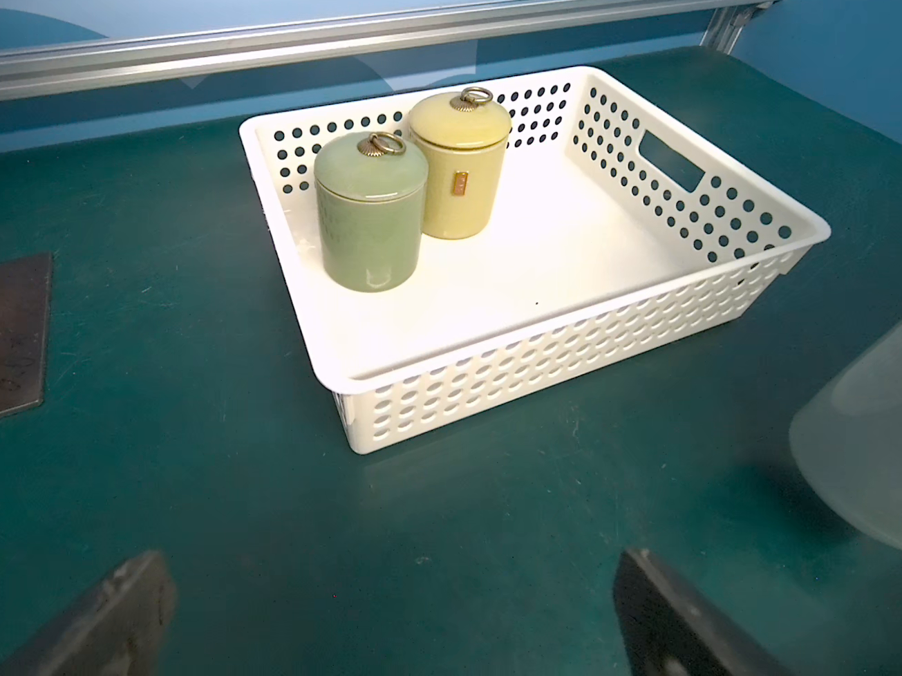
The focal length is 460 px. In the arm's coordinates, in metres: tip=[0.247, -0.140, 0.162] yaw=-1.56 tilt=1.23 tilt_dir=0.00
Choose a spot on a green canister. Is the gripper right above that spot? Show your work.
Green canister: at (368, 170)
Where the gripper would land: (384, 673)
Offset right in the image: about -0.015 m
Offset up in the image: about 0.235 m
Image right, in the arm's axes = (cos(yaw), sin(yaw)) = (cos(-1.56), sin(-1.56)) = (0.011, -1.000)
Image up, in the arm's axes = (-sin(yaw), cos(yaw)) = (1.000, 0.011)
Move = offset right * image right + offset up * image up = -0.015 * (0.011, -1.000) + 0.235 * (1.000, 0.011) = (0.235, 0.018) m
New position = tip + move = (0.247, -0.140) + (0.235, 0.018) = (0.482, -0.122) m
Distance to move = sqrt(0.235^2 + 0.018^2) = 0.236 m
Lined up (within 0.02 m)? 0.236 >= 0.02, so no
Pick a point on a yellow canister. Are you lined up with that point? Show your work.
Yellow canister: at (460, 124)
Where the gripper would land: (384, 673)
Offset right in the image: about 0.050 m
Offset up in the image: about 0.290 m
Image right, in the arm's axes = (cos(yaw), sin(yaw)) = (cos(-1.56), sin(-1.56)) = (0.011, -1.000)
Image up, in the arm's axes = (-sin(yaw), cos(yaw)) = (1.000, 0.011)
Move = offset right * image right + offset up * image up = 0.050 * (0.011, -1.000) + 0.290 * (1.000, 0.011) = (0.291, -0.047) m
New position = tip + move = (0.247, -0.140) + (0.291, -0.047) = (0.538, -0.187) m
Distance to move = sqrt(0.291^2 + (-0.047)^2) = 0.295 m
Lined up (within 0.02 m)? 0.295 >= 0.02, so no
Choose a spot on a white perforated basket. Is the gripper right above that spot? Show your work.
White perforated basket: at (607, 263)
Where the gripper would land: (384, 673)
Offset right in the image: about 0.178 m
Offset up in the image: about 0.250 m
Image right, in the arm's axes = (cos(yaw), sin(yaw)) = (cos(-1.56), sin(-1.56)) = (0.011, -1.000)
Image up, in the arm's axes = (-sin(yaw), cos(yaw)) = (1.000, 0.011)
Move = offset right * image right + offset up * image up = 0.178 * (0.011, -1.000) + 0.250 * (1.000, 0.011) = (0.252, -0.175) m
New position = tip + move = (0.247, -0.140) + (0.252, -0.175) = (0.499, -0.315) m
Distance to move = sqrt(0.252^2 + (-0.175)^2) = 0.307 m
Lined up (within 0.02 m)? 0.307 >= 0.02, so no
